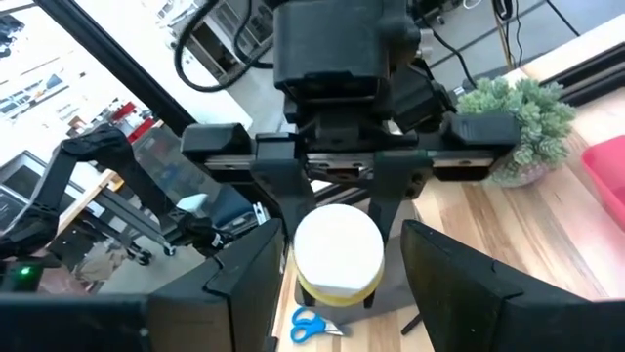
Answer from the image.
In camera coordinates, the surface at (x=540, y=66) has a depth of 585 mm.
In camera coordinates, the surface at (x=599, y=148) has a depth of 343 mm.
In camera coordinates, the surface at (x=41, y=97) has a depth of 3378 mm.
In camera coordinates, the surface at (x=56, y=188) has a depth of 612 mm.
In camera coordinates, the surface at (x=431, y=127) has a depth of 521 mm.
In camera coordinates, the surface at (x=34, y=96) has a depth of 3337 mm.
